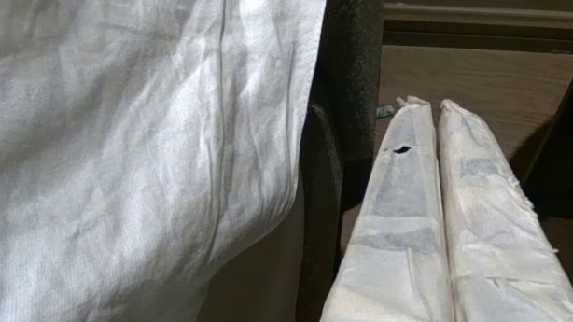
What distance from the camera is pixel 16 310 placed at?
14.7cm

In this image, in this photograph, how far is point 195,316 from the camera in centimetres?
23.0

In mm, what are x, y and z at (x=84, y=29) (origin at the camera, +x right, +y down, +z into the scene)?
(-53, -36, 173)

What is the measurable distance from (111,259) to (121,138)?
0.114ft

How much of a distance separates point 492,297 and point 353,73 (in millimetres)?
446

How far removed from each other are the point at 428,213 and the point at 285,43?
0.14m

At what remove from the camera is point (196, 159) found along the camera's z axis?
0.623 feet

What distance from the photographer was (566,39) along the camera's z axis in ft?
2.74

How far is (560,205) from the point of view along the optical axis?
0.74 m

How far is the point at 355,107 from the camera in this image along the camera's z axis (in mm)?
568

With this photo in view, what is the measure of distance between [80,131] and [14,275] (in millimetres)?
40

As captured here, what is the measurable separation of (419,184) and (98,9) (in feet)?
0.38

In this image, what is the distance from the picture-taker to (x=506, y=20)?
0.81 metres

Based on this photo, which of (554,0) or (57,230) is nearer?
(57,230)

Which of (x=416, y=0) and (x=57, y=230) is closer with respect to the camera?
(x=57, y=230)

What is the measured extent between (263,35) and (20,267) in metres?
0.11

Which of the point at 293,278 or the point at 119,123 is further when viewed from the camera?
the point at 293,278

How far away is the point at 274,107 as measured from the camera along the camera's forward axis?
222 millimetres

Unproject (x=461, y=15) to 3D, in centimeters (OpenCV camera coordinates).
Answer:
(24.7, -20.4, 82.1)

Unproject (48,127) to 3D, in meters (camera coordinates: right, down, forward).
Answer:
(-0.058, -0.008, 0.161)

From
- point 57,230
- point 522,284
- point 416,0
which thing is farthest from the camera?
point 416,0

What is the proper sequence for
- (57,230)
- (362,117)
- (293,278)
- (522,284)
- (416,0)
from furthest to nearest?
1. (416,0)
2. (362,117)
3. (293,278)
4. (57,230)
5. (522,284)

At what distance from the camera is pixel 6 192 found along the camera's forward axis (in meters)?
0.15
